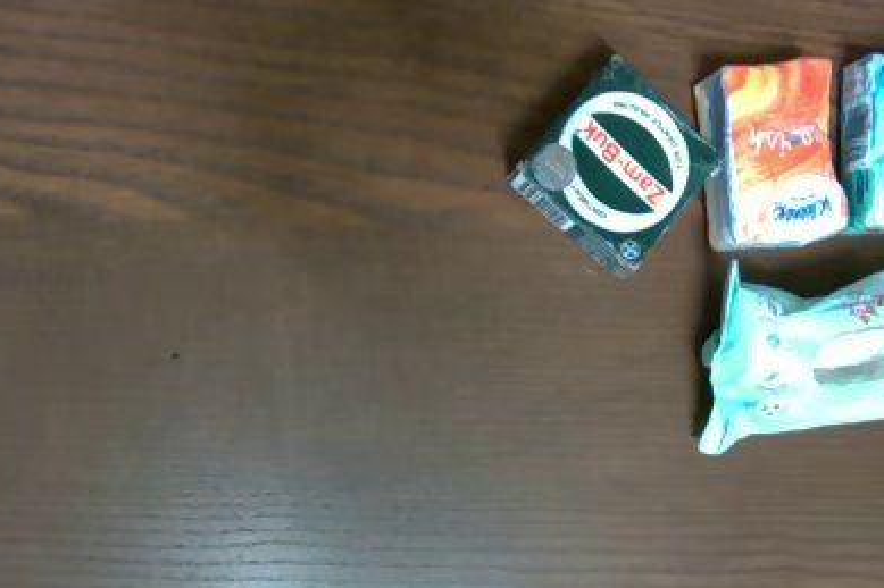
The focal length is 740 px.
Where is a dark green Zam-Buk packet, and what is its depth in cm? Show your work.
Position in the image: (612, 175)
Edge pixels: (563, 230), (671, 110)
Size in pixels = √((671 − 563)² + (230 − 110)²) = 161 px
True size ≈ 6.6 cm
Distance from the camera = focal length × true size ÷ size in pixels = 740 × 6.6 ÷ 161 = 30.3 cm
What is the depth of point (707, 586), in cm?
34.0
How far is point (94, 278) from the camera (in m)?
0.292
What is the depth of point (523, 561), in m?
0.326
